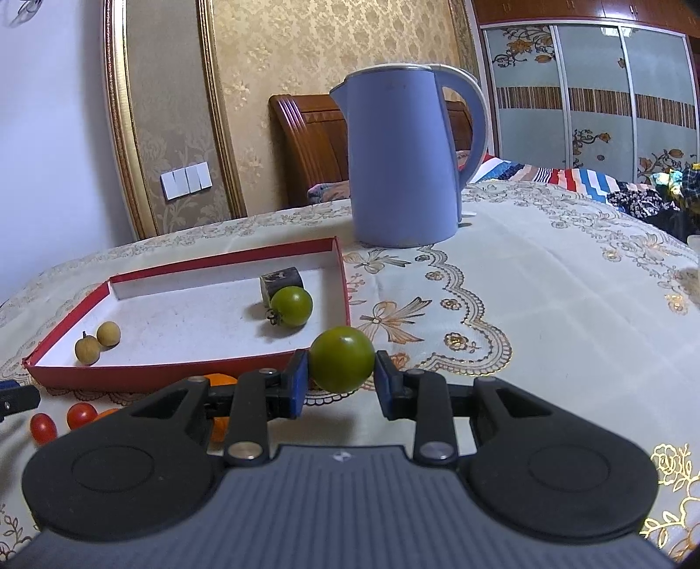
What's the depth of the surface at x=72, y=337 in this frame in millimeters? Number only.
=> 273
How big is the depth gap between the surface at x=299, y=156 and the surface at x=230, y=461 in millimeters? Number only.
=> 1141
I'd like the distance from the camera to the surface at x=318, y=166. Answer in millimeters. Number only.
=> 1252
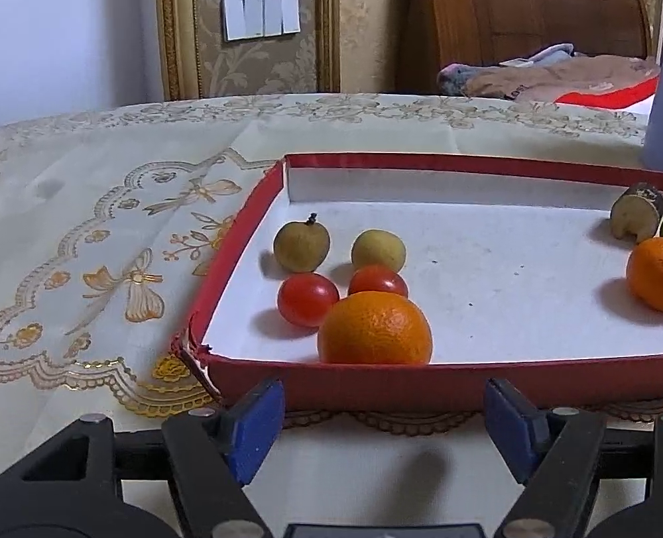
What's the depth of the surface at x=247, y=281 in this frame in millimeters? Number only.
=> 248
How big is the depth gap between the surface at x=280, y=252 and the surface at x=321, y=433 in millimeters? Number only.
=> 80
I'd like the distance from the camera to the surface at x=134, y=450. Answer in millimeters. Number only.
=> 91
